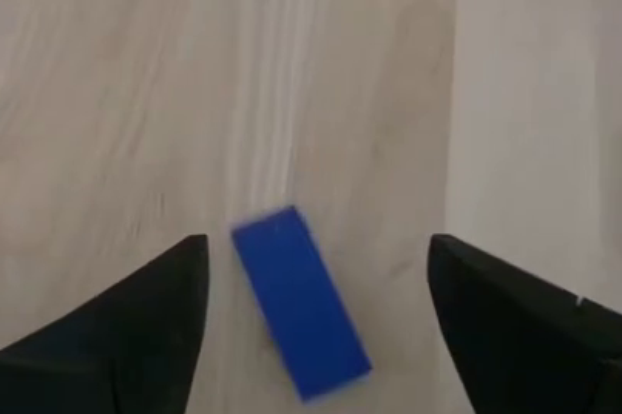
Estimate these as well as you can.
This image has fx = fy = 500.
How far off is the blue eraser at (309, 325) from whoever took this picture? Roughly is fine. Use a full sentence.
The blue eraser at (309, 325) sits 13 centimetres from the camera.

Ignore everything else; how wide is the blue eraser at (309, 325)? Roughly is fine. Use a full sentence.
The blue eraser at (309, 325) is roughly 2 centimetres across.

